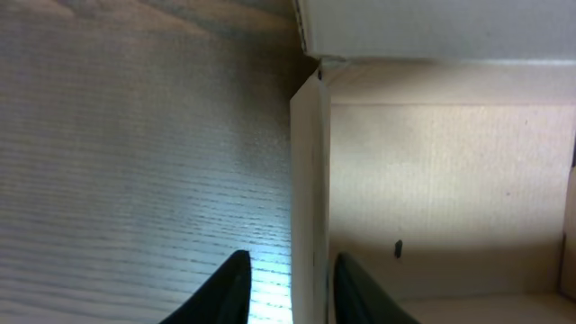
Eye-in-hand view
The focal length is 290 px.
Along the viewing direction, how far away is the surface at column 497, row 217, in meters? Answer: 0.19 m
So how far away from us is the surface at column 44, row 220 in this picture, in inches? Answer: 7 in
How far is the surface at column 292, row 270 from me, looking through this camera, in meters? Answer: 0.19 m
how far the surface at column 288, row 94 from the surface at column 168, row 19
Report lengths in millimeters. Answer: 79 mm
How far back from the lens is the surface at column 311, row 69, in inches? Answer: 7 in
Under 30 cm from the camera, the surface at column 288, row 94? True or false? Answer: true
